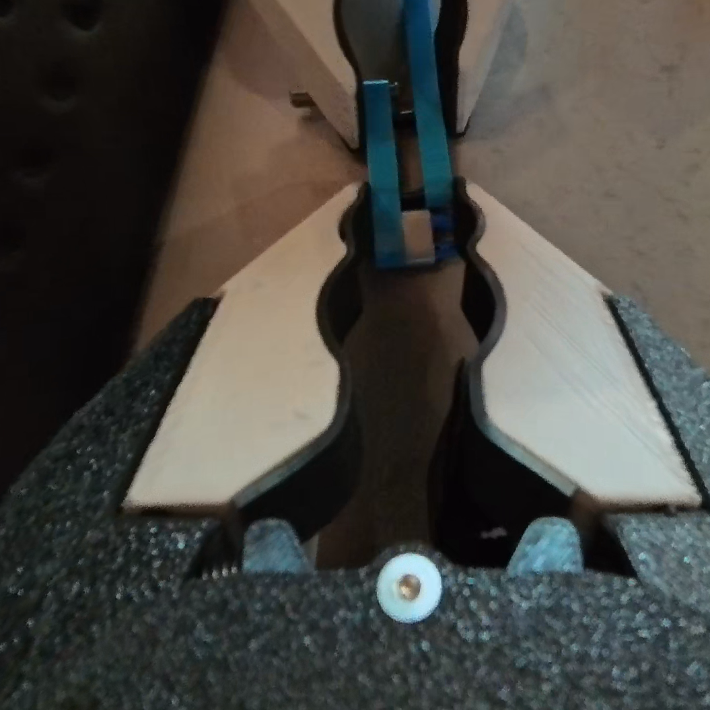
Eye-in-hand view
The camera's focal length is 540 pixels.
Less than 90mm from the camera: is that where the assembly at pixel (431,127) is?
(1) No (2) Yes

1

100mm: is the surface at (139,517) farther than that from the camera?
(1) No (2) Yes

1

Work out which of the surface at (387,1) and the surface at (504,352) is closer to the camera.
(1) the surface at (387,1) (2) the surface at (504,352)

2

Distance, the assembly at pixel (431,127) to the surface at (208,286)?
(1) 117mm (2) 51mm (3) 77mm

3

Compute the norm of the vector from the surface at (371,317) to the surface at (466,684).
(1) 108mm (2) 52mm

1

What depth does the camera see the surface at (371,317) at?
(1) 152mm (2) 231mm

1

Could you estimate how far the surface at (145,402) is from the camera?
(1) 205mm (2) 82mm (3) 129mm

2

